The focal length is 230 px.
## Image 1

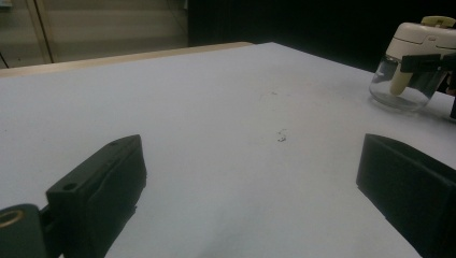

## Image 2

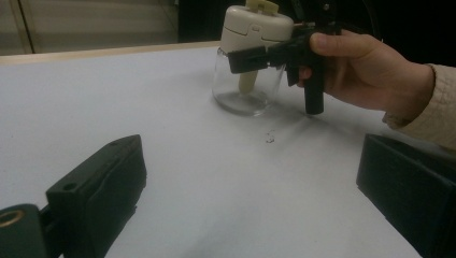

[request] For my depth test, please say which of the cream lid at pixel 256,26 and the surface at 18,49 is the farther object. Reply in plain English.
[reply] Looks like the surface at 18,49.
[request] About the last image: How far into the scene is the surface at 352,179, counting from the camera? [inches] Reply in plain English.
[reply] 9.0 inches or so.
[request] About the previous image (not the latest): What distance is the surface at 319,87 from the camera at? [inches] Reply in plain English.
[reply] 16.8 inches from the camera.
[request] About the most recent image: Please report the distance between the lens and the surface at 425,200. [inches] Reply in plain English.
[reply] 2.6 inches.
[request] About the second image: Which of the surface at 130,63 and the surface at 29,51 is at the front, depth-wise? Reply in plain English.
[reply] It looks like the surface at 130,63 is nearer.
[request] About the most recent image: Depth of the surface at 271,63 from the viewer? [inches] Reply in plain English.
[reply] It's 9.5 inches away.
